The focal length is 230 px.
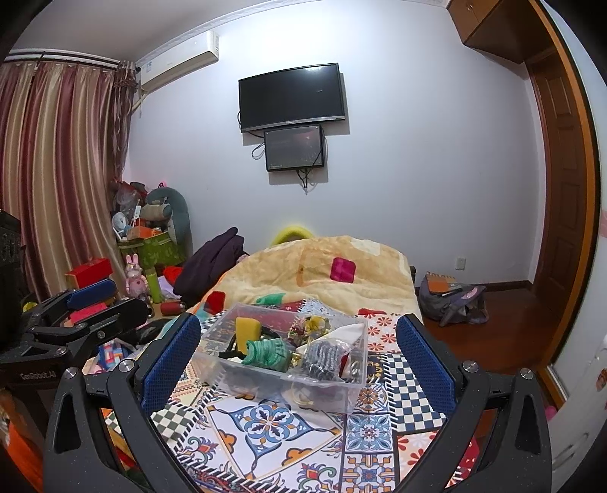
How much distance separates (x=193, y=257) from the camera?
1.029 metres

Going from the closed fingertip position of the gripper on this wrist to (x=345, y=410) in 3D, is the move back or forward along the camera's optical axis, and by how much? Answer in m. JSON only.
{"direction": "forward", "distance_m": 0.138}

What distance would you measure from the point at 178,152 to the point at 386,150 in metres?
1.638

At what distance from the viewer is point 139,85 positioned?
1.502 m

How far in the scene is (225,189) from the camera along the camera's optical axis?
170.1 cm

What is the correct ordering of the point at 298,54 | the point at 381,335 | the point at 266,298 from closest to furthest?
the point at 381,335 → the point at 266,298 → the point at 298,54

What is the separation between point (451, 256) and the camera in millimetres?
1471

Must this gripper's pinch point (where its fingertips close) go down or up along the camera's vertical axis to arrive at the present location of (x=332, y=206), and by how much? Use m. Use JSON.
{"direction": "up", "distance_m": 0.344}

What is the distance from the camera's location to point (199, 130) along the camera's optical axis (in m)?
1.594

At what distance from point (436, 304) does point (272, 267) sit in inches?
41.16

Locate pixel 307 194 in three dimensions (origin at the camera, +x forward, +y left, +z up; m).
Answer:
(1.585, -0.073, 0.393)

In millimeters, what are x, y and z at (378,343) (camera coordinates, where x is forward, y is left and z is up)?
(497, -193, -216)

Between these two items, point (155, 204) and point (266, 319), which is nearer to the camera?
point (266, 319)

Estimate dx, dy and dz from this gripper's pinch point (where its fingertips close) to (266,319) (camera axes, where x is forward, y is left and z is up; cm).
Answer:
(30.9, 5.8, -9.4)

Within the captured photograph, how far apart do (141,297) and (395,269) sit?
1.186m

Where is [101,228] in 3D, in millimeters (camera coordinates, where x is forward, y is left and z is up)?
(1381, 1557, 186)

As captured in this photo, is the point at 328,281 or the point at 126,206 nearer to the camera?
the point at 328,281

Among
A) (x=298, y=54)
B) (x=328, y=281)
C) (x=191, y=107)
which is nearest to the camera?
(x=328, y=281)

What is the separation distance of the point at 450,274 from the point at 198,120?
2.328 metres

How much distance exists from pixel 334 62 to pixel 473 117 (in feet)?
3.534

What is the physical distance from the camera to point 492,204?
4.163 ft

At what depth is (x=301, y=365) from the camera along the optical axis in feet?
0.919

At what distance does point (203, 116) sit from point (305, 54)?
929 mm

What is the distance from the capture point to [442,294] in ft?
3.966

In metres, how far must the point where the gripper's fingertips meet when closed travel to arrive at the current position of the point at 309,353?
0.192

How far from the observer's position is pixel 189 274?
0.942 m

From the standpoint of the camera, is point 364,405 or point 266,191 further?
point 266,191
